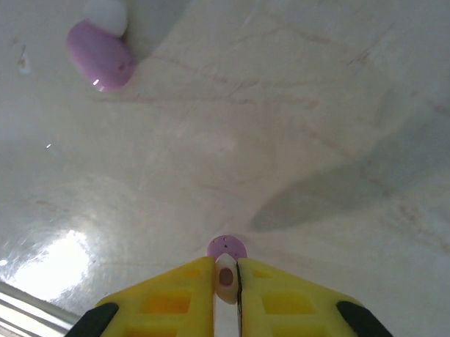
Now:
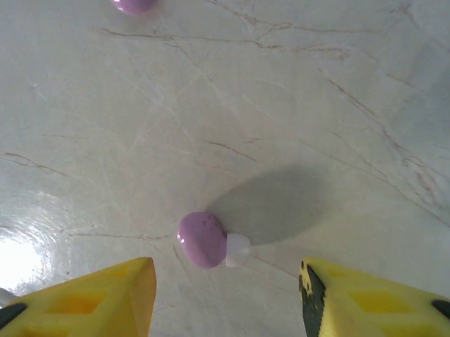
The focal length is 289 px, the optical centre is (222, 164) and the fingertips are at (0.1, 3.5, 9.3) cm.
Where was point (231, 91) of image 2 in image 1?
[214, 142]
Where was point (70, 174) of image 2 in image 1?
[91, 216]
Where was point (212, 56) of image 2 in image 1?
[192, 113]
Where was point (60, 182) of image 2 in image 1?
[84, 222]
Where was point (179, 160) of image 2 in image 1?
[180, 201]
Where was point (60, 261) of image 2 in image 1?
[98, 285]
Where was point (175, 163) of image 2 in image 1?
[177, 205]
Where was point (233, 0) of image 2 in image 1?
[200, 64]
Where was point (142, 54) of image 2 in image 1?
[131, 115]
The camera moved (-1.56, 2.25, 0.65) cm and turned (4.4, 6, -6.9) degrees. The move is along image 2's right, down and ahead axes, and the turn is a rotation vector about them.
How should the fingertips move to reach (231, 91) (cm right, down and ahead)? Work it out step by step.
Match in image 1: (214, 142)
Lens distortion: small
Corrected for the turn = (214, 142) rotated by (-4.4, -6, 6.9) degrees = (185, 161)
Shift in y = 161 - 91 = 70 px
Pixels from centre = 161 - 164 = -3 px
Depth = (focal length · move down - pixels from centre · move ahead) / shift = (289 · 2.25 - (-3) · 0.65) / 70 = (650.25 - (-1.95)) / 70 = 652.2 / 70 = 9.3 cm
Right of the camera = (x - centre x) · depth / focal length = (231 - 222) · 9.3 / 289 = 0.3 cm
Down from the camera = (y - centre y) · depth / focal length = (91 - 164) · 9.3 / 289 = -2.3 cm
From the fingertips = (right, down, depth) - fingertips = (0.3, -2.3, 9.3) - (0.1, 3.5, 9.3) = (0.2, -5.8, 0.0) cm
Between the fingers? no
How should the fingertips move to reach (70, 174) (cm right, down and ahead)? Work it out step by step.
Match in image 1: (91, 216)
Lens distortion: small
Corrected for the turn = (91, 216) rotated by (-4.4, -6, 6.9) degrees = (43, 224)
Shift in y = 224 - 174 = 50 px
Pixels from centre = 224 - 164 = 60 px
Depth = (focal length · move down - pixels from centre · move ahead) / shift = (289 · 2.25 - 60 · 0.65) / 50 = (650.25 - 39) / 50 = 611.25 / 50 = 12.2 cm
Right of the camera = (x - centre x) · depth / focal length = (70 - 222) · 12.2 / 289 = -6.4 cm
Down from the camera = (y - centre y) · depth / focal length = (174 - 164) · 12.2 / 289 = 0.4 cm
From the fingertips = (right, down, depth) - fingertips = (-6.4, 0.4, 12.2) - (0.1, 3.5, 9.3) = (-6.5, -3.1, 2.9) cm
Between the fingers? no
